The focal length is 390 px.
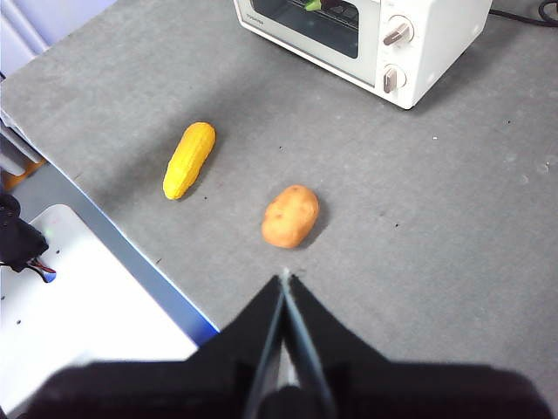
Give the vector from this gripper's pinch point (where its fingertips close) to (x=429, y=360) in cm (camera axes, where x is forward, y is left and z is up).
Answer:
(30.5, -15.9, -14.4)

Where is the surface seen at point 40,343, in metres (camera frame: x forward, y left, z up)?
(0.503, 0.313, -0.172)

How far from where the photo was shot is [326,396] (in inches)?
2.86

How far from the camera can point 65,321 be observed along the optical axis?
51.3 centimetres

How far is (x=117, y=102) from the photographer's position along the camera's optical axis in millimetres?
696

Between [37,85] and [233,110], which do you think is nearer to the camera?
[233,110]

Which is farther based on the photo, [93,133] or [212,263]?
[93,133]

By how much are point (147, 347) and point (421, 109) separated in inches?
20.12

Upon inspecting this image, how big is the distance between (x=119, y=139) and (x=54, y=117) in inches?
5.80

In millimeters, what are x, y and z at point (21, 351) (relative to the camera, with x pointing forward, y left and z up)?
(501, 337, -182)

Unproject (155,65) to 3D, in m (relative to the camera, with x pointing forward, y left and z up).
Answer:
(0.730, 0.241, 0.265)

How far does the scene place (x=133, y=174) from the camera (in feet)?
2.02

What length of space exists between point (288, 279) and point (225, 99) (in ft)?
1.93

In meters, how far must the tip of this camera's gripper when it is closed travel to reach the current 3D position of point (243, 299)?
0.38

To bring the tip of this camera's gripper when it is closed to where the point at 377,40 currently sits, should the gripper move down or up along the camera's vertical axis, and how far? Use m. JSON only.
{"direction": "up", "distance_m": 0.246}

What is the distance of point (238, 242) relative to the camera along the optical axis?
539mm

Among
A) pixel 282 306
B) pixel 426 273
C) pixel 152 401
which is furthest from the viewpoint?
pixel 426 273

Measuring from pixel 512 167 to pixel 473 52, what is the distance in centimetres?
22.5

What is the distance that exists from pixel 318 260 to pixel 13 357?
408 mm

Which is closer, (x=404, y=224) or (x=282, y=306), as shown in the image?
(x=282, y=306)

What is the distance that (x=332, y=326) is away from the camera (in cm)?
9.4

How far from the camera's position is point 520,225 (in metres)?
0.50

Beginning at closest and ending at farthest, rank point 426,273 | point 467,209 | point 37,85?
point 426,273, point 467,209, point 37,85

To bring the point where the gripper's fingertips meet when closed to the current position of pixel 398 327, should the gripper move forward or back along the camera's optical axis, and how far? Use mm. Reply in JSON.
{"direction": "forward", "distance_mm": 326}

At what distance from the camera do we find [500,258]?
1.579ft

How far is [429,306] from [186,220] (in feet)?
1.12

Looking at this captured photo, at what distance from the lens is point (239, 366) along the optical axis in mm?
61
